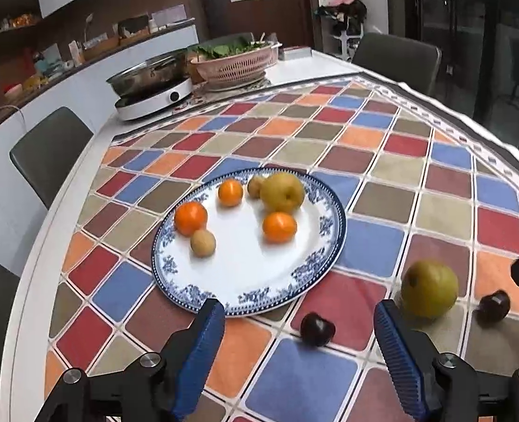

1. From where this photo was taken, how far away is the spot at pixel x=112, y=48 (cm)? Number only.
156.1
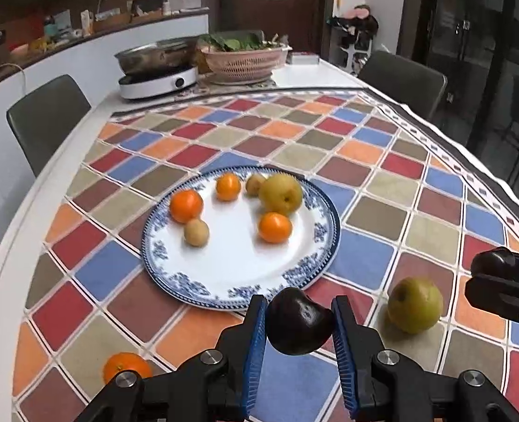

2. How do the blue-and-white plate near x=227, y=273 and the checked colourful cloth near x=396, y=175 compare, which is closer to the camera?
blue-and-white plate
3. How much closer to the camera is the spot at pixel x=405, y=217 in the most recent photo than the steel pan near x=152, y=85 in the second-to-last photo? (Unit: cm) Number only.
38.6
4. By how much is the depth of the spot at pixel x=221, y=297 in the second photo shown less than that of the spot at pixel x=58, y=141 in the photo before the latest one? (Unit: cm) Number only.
53.3
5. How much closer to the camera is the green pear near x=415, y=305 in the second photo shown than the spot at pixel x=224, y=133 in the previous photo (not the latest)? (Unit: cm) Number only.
35.2
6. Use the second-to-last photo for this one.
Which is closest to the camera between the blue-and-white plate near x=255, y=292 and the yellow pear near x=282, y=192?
blue-and-white plate
